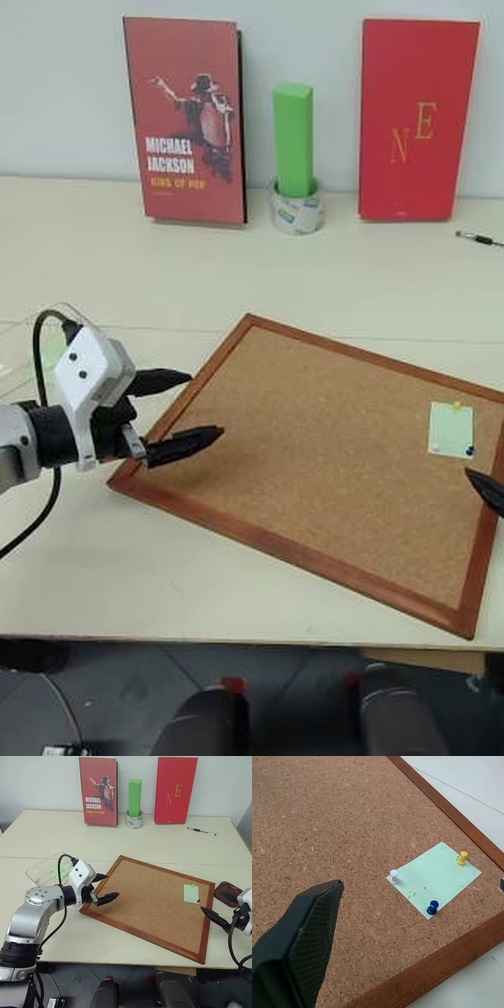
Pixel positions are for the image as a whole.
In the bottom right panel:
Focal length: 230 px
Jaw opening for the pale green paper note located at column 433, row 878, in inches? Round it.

2 inches, roughly.

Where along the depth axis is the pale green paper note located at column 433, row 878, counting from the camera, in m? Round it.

The camera is 0.20 meters from the pale green paper note located at column 433, row 878.

